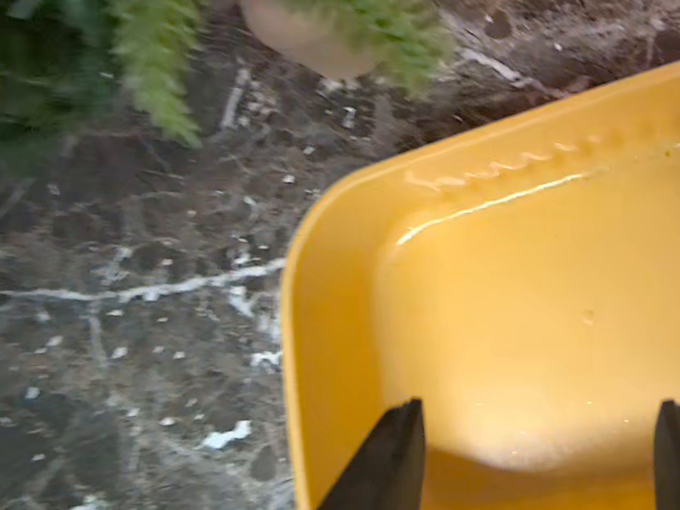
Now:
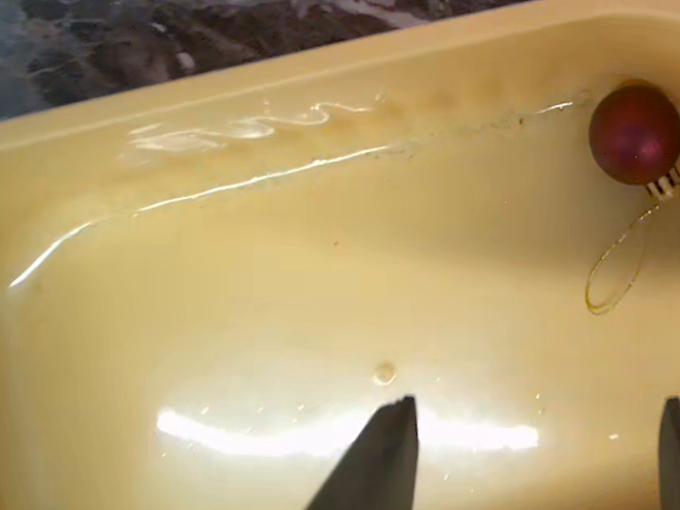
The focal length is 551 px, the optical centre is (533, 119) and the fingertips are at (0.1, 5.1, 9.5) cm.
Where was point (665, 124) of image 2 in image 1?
out of view
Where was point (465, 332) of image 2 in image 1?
[641, 292]
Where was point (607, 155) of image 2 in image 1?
out of view
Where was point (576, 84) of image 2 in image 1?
out of view
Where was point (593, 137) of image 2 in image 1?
out of view
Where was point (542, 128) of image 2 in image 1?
out of view
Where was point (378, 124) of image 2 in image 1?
[578, 160]
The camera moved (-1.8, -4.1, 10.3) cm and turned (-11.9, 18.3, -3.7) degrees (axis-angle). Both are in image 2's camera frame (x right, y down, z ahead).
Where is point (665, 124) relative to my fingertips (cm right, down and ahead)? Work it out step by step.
In image 1: out of view, so can't triangulate
Depth ≈ 15.7 cm
Right of the camera = (x - centre x) × depth / focal length = (665 - 533) × 15.7 / 551 = 3.8 cm
Down from the camera = (y - centre y) × depth / focal length = (124 - 119) × 15.7 / 551 = 0.1 cm
Offset = (right, down, depth) - fingertips = (3.8, 0.1, 15.7) - (0.1, 5.1, 9.5) = (3.7, -5.0, 6.2) cm
Is that point where the fingertips would close? no
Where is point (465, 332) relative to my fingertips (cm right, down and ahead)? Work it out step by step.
In image 1: (641, 292)
Lens distortion: small
Without the rotation = (641, 292) rotated by (11.9, -18.3, 3.7) degrees = (455, 171)
Disparity in y = 171 - 332 = -161 px
Pixels from centre = 171 - 119 = 52 px
Depth = (focal length × move down - pixels from centre × move ahead) / disparity = (551 × (-4.1) - 52 × 10.3) / (-161) = (-2259.1 - 535.6) / (-161) = -2794.7 / (-161) = 17.4 cm
Right of the camera ≈ -2.2 cm
Down from the camera ≈ 6.3 cm
Offset = (right, down, depth) - fingertips = (-2.2, 6.3, 17.4) - (0.1, 5.1, 9.5) = (-2.3, 1.2, 7.9) cm
Is that point where the fingertips would close? no
